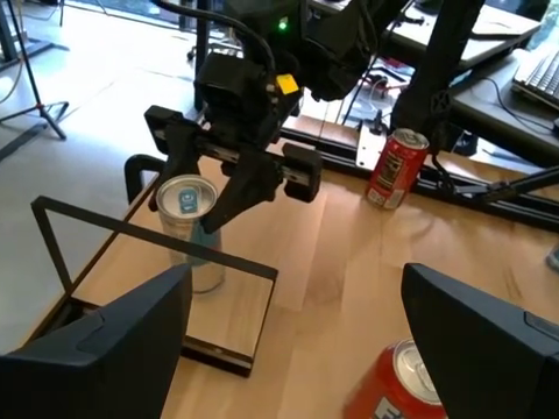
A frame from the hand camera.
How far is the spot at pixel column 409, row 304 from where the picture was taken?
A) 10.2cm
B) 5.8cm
A)
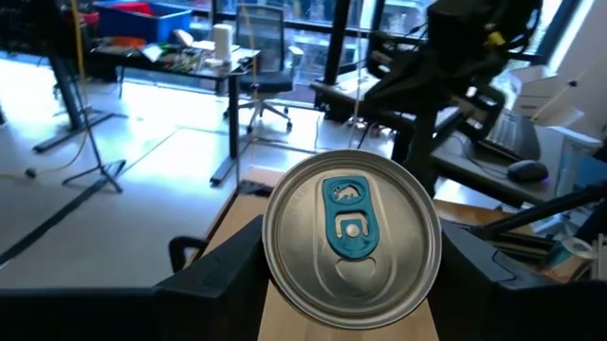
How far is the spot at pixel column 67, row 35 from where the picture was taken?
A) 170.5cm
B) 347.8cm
A)
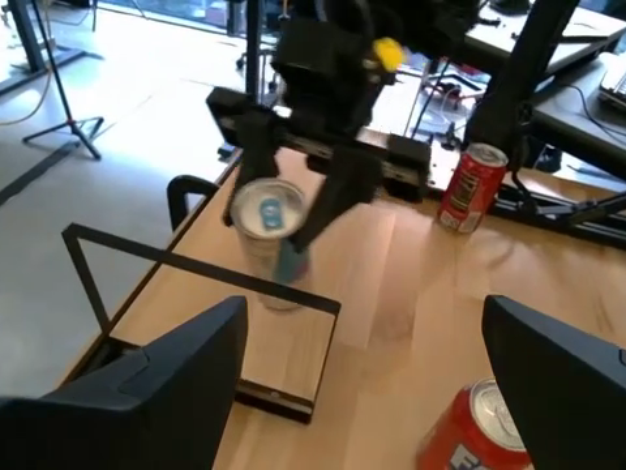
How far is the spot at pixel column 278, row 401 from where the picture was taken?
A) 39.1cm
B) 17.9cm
A)
